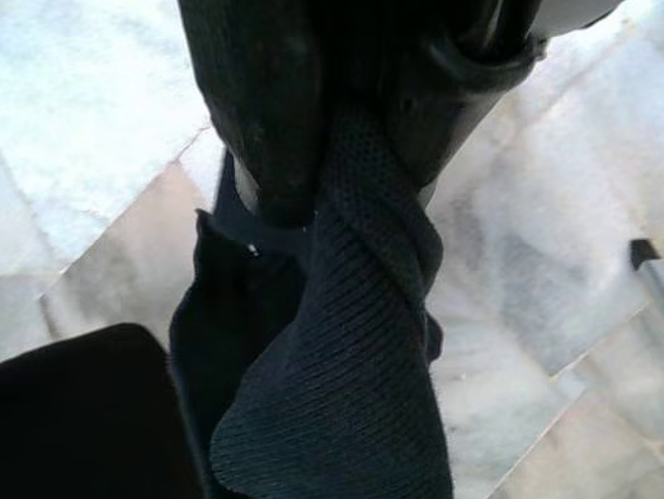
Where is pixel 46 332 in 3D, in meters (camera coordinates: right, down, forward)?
(-0.423, 0.122, 0.730)

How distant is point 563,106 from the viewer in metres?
0.626

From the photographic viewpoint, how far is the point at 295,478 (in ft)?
0.257

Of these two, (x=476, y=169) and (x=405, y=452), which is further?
(x=476, y=169)

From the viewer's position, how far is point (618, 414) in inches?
26.17

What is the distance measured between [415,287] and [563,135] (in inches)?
25.25

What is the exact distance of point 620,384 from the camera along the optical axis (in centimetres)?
65.9

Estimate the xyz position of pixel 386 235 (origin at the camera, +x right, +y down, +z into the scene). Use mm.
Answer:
(7, -2, 66)

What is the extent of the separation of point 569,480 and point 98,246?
28.91 inches

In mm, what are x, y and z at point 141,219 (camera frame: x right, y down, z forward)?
(-265, -42, 697)

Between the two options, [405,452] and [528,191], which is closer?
[405,452]

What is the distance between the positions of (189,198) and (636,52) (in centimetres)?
58.7

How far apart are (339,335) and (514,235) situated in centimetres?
62.8

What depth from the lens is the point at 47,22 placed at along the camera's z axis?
0.676 metres

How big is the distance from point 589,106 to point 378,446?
26.13 inches

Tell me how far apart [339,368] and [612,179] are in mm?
669

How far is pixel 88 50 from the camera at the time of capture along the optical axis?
675 millimetres

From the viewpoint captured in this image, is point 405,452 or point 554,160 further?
point 554,160

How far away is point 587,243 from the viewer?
0.643 metres

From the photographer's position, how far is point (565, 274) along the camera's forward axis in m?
0.650

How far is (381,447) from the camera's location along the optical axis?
0.072 metres
